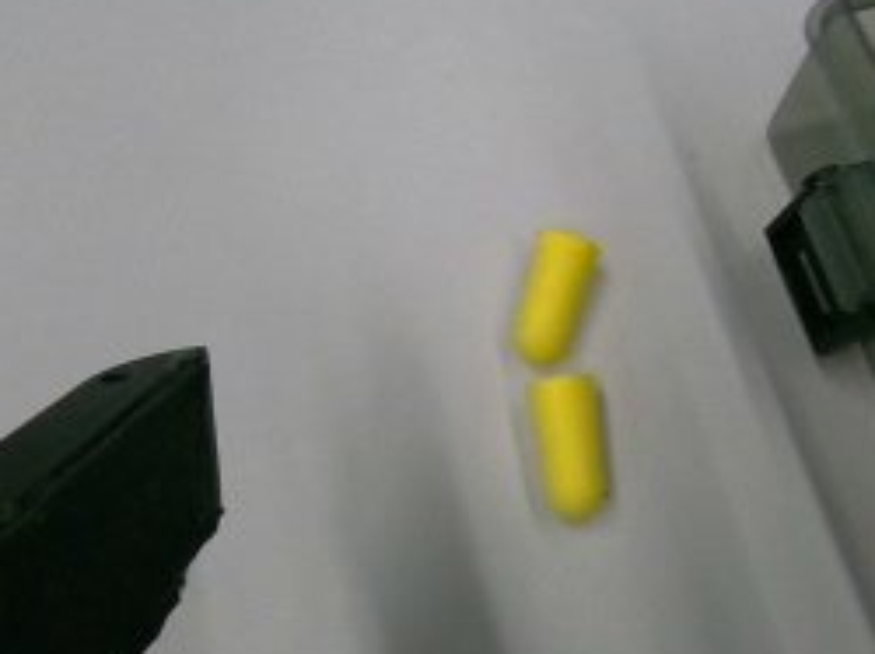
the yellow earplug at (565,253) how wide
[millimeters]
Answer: 12 millimeters.
